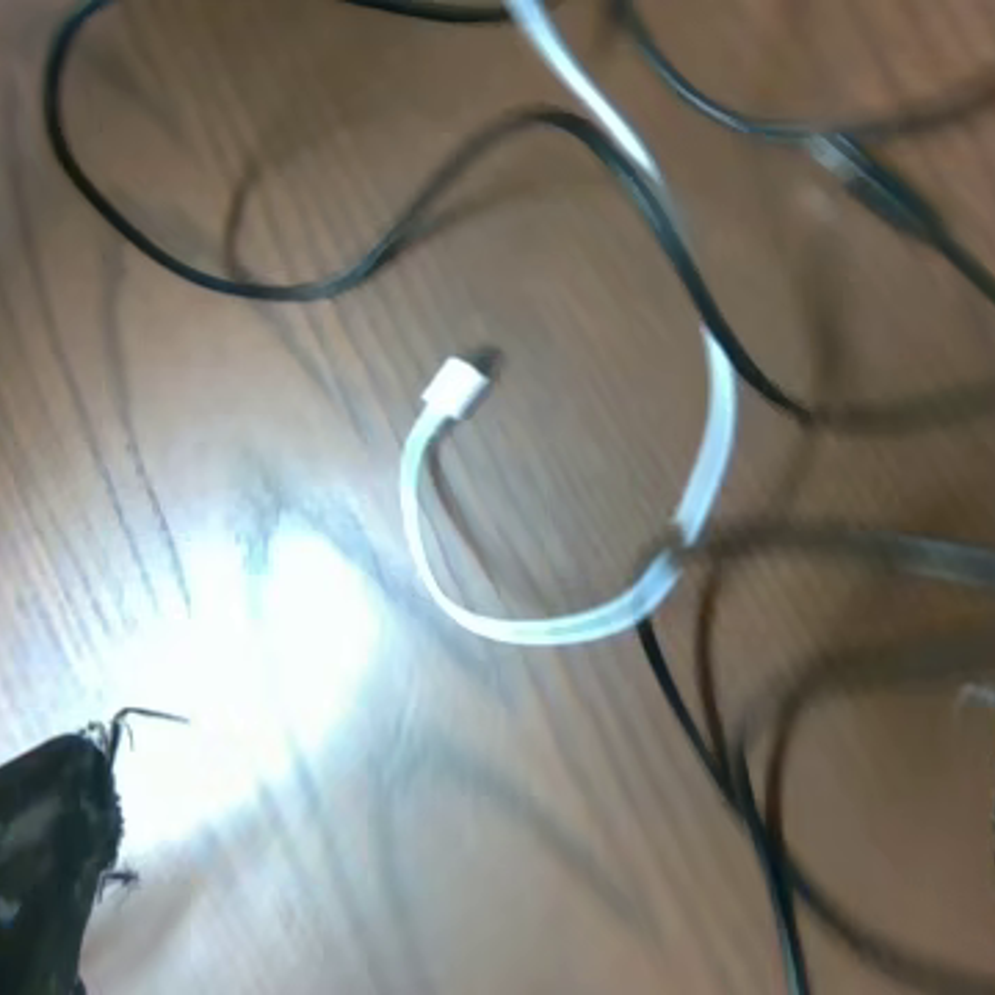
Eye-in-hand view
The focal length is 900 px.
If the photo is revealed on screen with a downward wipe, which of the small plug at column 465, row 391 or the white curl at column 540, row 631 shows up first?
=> the small plug
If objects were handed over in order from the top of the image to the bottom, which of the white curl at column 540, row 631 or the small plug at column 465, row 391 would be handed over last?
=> the white curl
